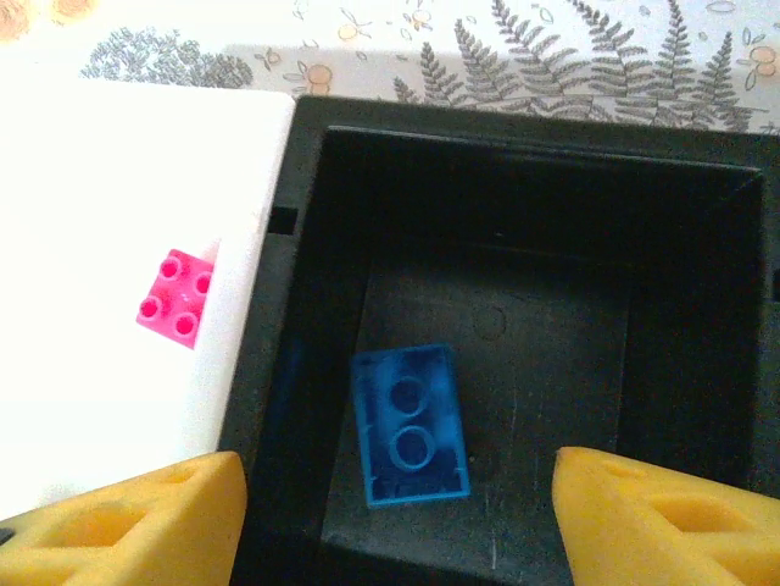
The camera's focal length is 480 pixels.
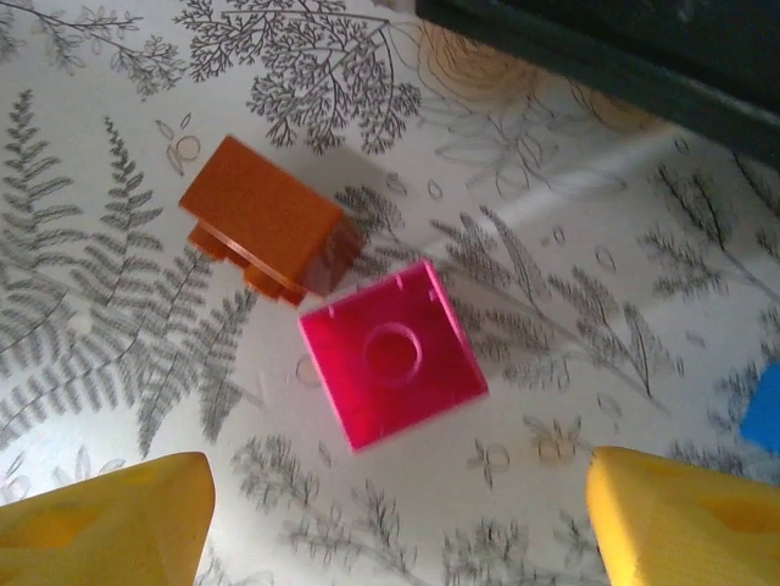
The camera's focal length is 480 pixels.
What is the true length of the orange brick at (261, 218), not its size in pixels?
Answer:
roughly 4.1 centimetres
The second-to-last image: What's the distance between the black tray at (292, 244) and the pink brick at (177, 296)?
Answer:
roughly 8.5 centimetres
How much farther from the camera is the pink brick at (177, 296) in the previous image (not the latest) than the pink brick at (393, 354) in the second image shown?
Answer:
7.3 centimetres
